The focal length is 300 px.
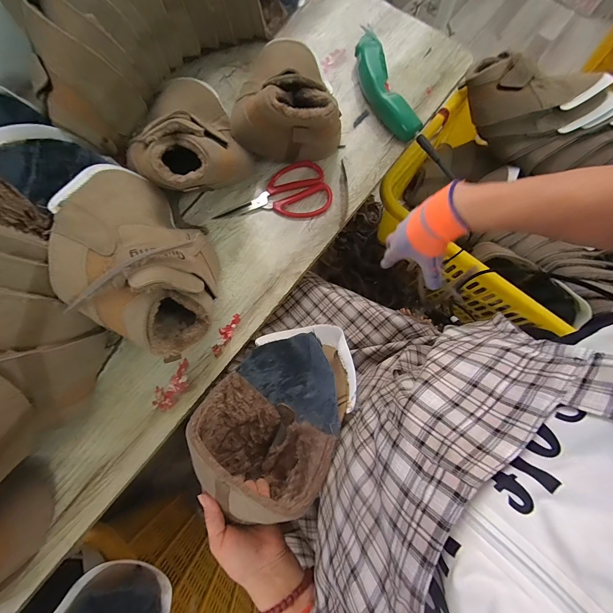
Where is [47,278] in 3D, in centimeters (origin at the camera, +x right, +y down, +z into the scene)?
(-28.1, -3.1, 32.5)

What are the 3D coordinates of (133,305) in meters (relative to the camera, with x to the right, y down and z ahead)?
(-0.178, -0.001, 0.309)

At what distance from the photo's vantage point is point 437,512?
0.583 feet

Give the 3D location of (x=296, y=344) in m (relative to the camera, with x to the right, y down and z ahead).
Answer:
(-0.015, 0.056, 0.444)

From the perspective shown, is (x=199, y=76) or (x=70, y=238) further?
(x=199, y=76)

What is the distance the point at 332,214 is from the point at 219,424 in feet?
1.17

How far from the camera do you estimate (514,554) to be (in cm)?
16.2

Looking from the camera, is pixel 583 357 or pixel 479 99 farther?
pixel 479 99

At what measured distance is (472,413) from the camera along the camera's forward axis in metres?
0.21

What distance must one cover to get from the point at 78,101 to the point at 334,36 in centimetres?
47.9

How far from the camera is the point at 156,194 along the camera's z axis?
424 mm

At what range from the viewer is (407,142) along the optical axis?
0.52 m

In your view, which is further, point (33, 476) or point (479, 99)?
point (479, 99)

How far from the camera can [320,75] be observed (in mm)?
544

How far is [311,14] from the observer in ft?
1.98

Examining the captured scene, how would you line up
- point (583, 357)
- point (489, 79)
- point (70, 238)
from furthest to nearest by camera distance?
point (489, 79), point (70, 238), point (583, 357)

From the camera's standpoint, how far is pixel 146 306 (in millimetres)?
315

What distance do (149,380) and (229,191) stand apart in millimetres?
316

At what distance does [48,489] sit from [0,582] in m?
0.09

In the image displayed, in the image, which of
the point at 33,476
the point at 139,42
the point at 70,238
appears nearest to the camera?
the point at 70,238

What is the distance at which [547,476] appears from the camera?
0.17 m

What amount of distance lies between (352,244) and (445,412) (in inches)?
32.46

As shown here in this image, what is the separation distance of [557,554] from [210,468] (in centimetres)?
28.8
